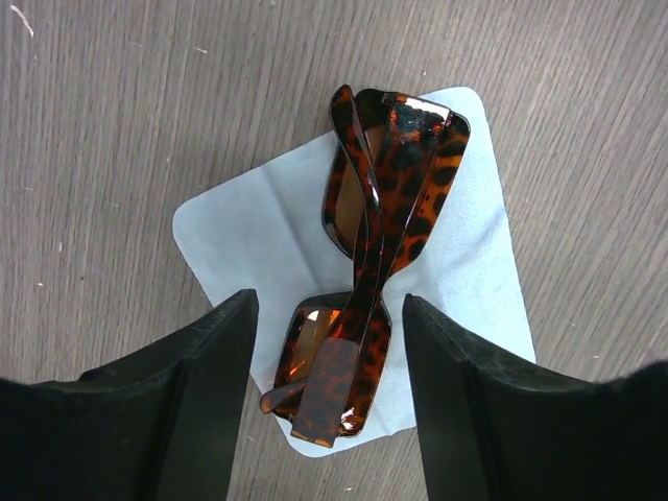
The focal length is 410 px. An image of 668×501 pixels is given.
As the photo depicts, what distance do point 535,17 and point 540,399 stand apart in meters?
0.143

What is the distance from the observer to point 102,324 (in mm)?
185

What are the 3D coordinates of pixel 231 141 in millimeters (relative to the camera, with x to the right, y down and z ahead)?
(-40, -43, 160)

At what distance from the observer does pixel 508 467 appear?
0.064m

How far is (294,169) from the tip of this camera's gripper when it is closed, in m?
0.052

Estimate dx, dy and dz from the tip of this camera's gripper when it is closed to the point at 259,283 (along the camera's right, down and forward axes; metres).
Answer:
(-0.030, -0.004, 0.026)

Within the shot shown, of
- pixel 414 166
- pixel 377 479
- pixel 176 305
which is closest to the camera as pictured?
pixel 414 166

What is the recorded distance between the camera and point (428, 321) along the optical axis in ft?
0.363

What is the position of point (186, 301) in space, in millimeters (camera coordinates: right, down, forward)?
(-65, 21, 180)

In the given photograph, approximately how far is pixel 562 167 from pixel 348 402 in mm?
126

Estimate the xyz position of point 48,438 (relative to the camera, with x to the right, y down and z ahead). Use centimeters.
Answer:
(-3.2, 2.1, 4.6)

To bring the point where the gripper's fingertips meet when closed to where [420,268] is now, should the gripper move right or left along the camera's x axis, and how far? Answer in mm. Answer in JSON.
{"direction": "right", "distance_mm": 38}

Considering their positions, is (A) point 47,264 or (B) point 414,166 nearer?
(B) point 414,166

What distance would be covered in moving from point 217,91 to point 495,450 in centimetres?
14.7

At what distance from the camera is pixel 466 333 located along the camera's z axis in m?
0.102

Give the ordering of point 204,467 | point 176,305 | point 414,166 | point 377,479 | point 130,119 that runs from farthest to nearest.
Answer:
point 377,479, point 176,305, point 130,119, point 414,166, point 204,467

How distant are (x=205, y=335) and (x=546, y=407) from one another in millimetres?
74

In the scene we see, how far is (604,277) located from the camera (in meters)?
0.166

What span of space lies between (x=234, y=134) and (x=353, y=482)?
173 millimetres

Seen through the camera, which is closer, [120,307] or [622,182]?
[622,182]

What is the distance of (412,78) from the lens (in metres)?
0.150

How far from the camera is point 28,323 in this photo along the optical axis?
0.187 metres

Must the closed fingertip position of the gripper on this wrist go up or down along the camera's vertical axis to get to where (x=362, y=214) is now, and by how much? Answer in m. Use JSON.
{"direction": "up", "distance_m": 0.030}

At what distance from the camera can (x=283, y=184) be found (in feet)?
0.535

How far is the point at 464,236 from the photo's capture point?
0.164 meters

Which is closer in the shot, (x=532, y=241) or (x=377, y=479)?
(x=532, y=241)
